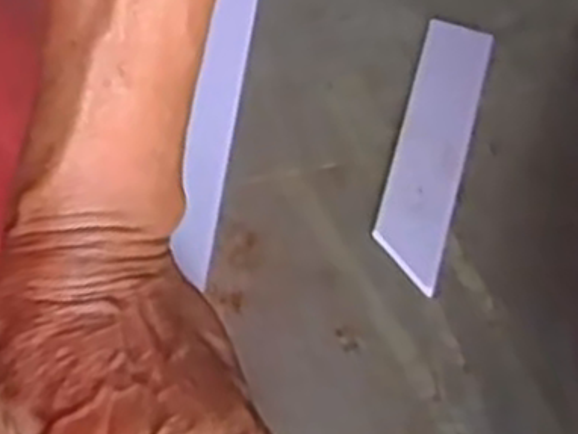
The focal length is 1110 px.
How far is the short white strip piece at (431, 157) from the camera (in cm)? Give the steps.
Opposite edges: (464, 26), (404, 274)
Physical size ≈ 10.0 cm
Size in the image = √((464 - 404)² + (274 - 26)²) = 255 px
Distance from the camera = focal length × physical size / size in the image = 1110 × 10.0 / 255 = 43.5 cm
